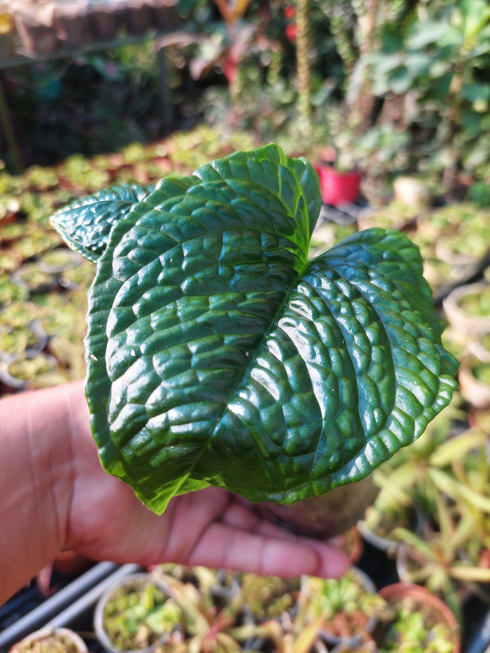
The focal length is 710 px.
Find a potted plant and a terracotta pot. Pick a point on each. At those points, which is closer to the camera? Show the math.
Potted plant: pixel (265, 340), depth ≈ 33.3 cm
Terracotta pot: pixel (324, 511), depth ≈ 43.6 cm
Comparison: 33.3 < 43.6
Closer to the camera: potted plant
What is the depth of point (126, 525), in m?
0.45
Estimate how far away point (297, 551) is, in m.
0.47
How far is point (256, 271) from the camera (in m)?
0.35
